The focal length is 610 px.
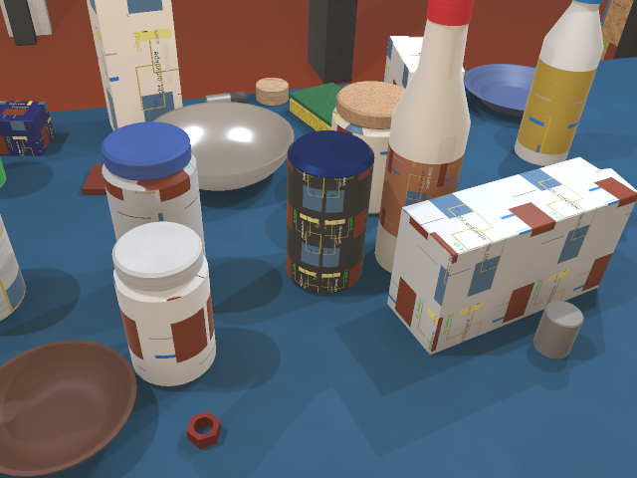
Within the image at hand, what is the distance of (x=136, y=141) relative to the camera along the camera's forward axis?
16.55 inches

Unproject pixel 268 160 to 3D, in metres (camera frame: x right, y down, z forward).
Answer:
(-0.054, -0.084, 0.655)

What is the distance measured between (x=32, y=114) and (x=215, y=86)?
1.804 metres

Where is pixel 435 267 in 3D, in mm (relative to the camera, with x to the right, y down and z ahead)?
(81, 20, 422)

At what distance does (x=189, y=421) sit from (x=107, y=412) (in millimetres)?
54

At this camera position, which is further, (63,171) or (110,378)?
(63,171)

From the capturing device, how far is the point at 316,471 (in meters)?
0.382

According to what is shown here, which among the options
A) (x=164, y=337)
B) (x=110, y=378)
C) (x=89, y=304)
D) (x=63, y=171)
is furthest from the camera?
(x=63, y=171)

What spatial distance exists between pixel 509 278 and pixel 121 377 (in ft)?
0.932

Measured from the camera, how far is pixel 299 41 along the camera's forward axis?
9.174 ft

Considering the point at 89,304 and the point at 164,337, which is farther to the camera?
the point at 89,304

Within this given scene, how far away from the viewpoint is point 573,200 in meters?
0.456

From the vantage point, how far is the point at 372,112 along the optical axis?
53.5cm

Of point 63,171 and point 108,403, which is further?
point 63,171

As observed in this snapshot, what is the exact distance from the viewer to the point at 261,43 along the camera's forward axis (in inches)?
108.61

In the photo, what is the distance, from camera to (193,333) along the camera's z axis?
40.1cm

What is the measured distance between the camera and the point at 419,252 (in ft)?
1.429

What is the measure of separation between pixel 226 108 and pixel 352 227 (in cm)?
29.2

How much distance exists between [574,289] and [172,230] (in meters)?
0.333

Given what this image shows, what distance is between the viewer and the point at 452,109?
1.440 ft

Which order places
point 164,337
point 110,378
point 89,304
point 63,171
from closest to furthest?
1. point 164,337
2. point 110,378
3. point 89,304
4. point 63,171

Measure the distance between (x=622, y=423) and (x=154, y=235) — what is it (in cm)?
34.2

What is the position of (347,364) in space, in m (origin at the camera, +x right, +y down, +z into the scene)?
(0.022, 0.093, 0.450)
